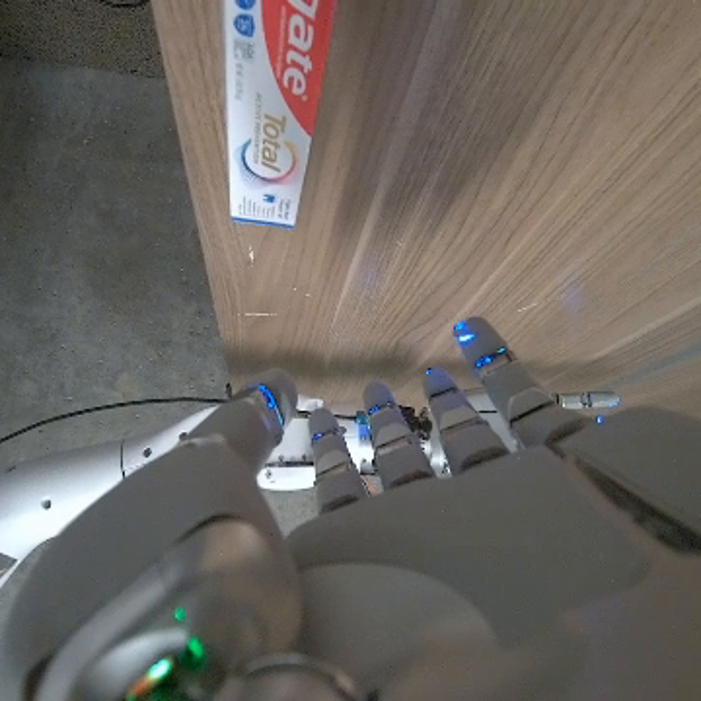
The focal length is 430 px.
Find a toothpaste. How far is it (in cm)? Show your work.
Position in the image: (273, 110)
Edges: (226, 114), (314, 114)
Size in pixels = 314 - 226 = 88 px
Actual size: about 3.5 cm
Distance from the camera = focal length * actual size / size in pixels = 430 * 3.5 / 88 = 17.1 cm
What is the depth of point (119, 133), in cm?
104.3
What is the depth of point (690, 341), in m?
0.411
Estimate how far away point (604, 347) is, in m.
0.429
